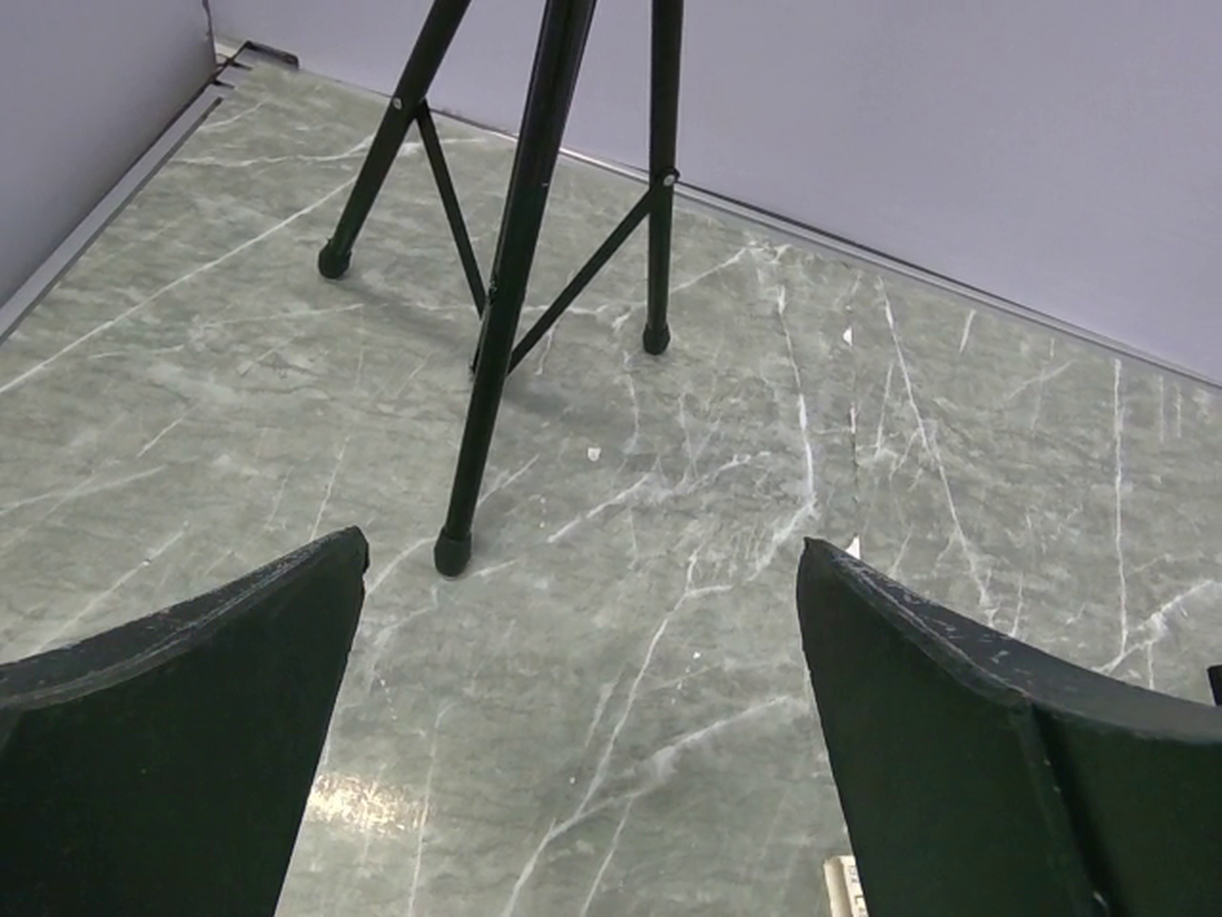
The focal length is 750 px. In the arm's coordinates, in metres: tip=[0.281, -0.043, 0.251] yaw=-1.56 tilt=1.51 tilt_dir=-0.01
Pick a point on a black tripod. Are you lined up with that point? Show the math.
Black tripod: pixel (537, 151)
Spot straight below the gripper: (440, 798)
Offset right in the picture ~ -0.014 m (as if seen from straight overhead; perspective puts the point's pixel right of the landing spot)
Offset up in the picture ~ 0.181 m
Picture right, in the arm's axes = (cos(yaw), sin(yaw)) = (cos(-1.56), sin(-1.56)) = (0.011, -1.000)
Picture up, in the arm's axes = (-sin(yaw), cos(yaw)) = (1.000, 0.011)
Move = offset right * picture right + offset up * picture up = -0.014 * (0.011, -1.000) + 0.181 * (1.000, 0.011) = (0.181, 0.016) m
Goal = tip + move = (0.281, -0.043) + (0.181, 0.016) = (0.462, -0.027) m
Length of the move = sqrt(0.181**2 + 0.016**2) = 0.182 m
Lined up (within 0.02 m)? 0.182 >= 0.02, so no
